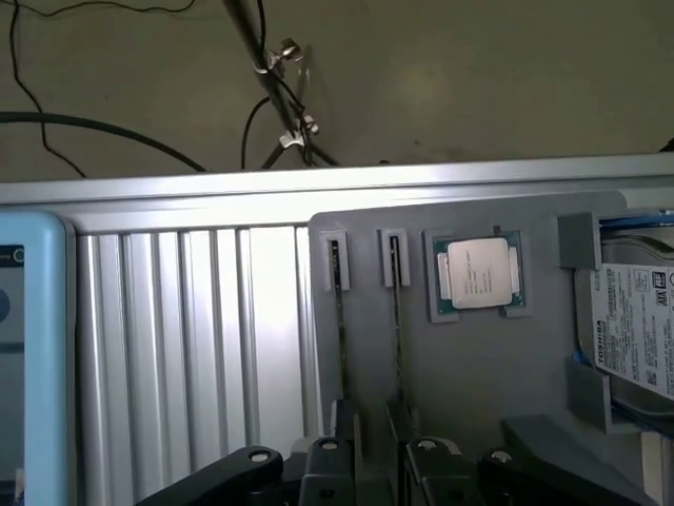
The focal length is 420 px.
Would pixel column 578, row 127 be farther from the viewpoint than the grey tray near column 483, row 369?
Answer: Yes
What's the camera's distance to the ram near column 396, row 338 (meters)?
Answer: 0.266 m
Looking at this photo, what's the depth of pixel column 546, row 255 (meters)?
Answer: 0.265 m
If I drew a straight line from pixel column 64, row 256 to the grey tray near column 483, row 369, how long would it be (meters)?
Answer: 0.273 m
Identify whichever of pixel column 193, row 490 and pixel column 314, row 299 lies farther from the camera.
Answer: Pixel column 314, row 299
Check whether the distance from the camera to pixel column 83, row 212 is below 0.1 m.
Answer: No
